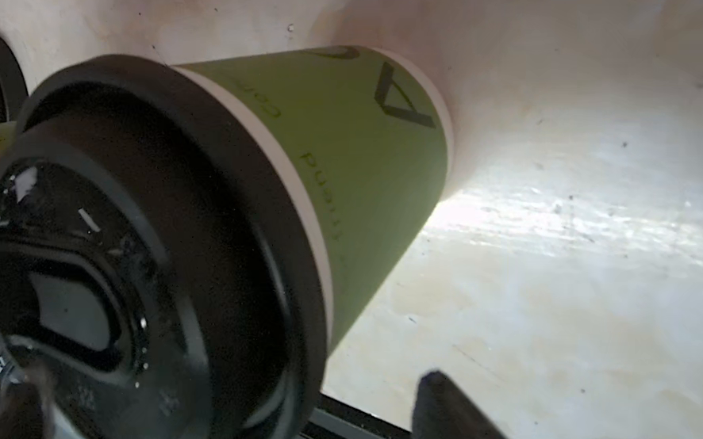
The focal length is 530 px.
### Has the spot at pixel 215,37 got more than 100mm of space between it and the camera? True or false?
true

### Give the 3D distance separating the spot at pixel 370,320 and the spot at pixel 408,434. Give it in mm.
45mm

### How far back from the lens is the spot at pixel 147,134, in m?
0.092m

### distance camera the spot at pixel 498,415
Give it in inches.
8.7in

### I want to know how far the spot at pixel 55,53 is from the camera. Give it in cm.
29.5cm

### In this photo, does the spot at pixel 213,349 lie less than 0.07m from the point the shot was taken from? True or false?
false

